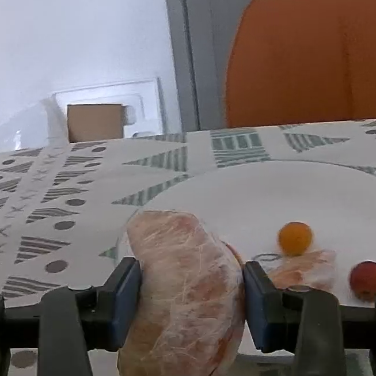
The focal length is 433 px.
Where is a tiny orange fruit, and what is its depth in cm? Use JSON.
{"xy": [295, 237], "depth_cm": 28.8}
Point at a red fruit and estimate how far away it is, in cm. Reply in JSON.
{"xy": [369, 278], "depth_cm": 23.2}
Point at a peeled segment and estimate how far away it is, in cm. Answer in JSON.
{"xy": [302, 269], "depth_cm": 24.8}
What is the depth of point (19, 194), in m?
0.439
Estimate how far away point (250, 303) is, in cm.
11.3
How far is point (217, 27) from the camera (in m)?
1.630
